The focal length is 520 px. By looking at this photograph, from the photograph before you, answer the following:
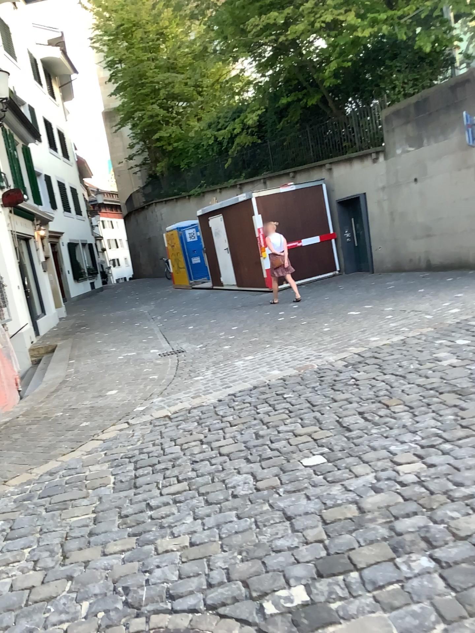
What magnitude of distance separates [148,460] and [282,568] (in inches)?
68.1

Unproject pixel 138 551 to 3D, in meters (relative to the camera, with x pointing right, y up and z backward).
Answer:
(-0.45, -1.12, -2.44)

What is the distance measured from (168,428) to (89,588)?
6.80 feet

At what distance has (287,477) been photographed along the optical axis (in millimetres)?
2941

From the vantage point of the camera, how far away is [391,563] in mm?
1982

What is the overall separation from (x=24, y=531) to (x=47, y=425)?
2.05 metres

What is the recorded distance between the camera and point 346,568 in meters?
2.00

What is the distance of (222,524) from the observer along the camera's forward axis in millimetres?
2557

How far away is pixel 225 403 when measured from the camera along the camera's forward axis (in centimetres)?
462

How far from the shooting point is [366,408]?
150 inches

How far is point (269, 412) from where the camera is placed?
414 centimetres

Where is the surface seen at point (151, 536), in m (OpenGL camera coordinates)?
(-0.42, -1.11, -2.56)

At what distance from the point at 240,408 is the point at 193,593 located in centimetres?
242

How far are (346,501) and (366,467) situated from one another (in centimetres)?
39

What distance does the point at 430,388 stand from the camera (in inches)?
157

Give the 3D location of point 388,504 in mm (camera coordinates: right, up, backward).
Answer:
(697, -894, -2406)

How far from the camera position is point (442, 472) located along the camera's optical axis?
8.55 feet
